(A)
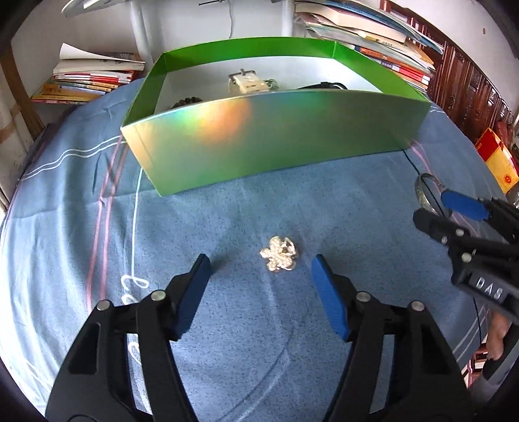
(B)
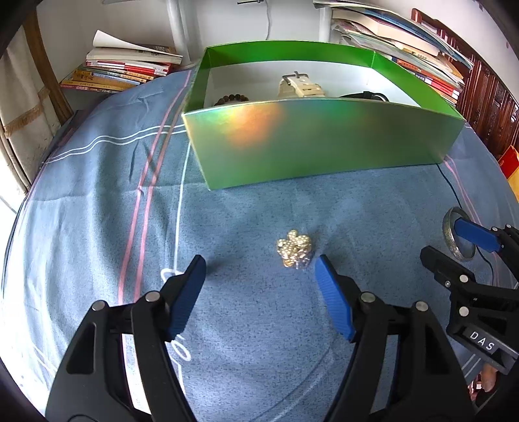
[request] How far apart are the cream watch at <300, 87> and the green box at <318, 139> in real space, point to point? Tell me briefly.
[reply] It's about 5.5 cm.
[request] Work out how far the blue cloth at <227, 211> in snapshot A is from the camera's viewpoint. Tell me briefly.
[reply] 14.5 cm, roughly.
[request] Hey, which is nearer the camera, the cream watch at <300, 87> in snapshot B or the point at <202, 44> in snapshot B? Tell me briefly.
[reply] Closer: the cream watch at <300, 87> in snapshot B
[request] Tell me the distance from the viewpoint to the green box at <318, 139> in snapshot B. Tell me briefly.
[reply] About 12.6 cm from the camera.
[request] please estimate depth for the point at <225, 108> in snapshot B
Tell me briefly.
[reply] Maybe 9.8 cm.
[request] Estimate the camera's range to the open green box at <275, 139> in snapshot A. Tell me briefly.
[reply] 13.4 cm.
